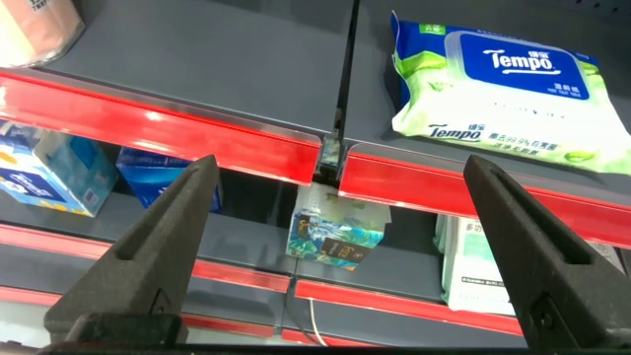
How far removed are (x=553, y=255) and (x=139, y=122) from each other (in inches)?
10.62

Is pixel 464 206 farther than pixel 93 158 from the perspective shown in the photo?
No

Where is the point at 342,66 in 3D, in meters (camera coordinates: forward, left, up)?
(0.321, -0.027, 0.110)

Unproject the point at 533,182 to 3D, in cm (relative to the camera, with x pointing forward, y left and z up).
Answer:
(26.5, -18.1, -0.5)

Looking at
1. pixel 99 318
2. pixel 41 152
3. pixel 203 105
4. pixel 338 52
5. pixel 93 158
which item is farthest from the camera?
pixel 93 158

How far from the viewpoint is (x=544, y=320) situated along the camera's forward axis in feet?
0.253

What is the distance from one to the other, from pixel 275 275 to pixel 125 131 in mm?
439

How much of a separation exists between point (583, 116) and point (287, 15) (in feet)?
0.907

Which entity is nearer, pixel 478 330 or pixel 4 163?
pixel 4 163

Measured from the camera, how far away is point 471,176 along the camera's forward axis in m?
0.118

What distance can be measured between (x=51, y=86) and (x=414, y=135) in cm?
28.5

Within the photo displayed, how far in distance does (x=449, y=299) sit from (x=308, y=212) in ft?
1.130

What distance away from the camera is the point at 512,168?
0.874ft

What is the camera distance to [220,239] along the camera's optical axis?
63.9cm

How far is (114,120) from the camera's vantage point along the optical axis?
252mm

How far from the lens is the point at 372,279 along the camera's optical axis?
0.636m

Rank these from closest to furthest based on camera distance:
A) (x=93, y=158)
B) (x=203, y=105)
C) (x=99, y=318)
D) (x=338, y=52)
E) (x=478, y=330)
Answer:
(x=99, y=318), (x=203, y=105), (x=338, y=52), (x=93, y=158), (x=478, y=330)

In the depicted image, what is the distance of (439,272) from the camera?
2.160 feet

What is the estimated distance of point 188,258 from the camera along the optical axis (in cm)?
9.5

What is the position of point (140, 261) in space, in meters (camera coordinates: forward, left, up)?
(0.074, 0.040, -0.020)

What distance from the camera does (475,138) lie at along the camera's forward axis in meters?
0.266

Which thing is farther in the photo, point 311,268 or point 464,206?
point 311,268

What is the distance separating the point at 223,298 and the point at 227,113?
775 millimetres
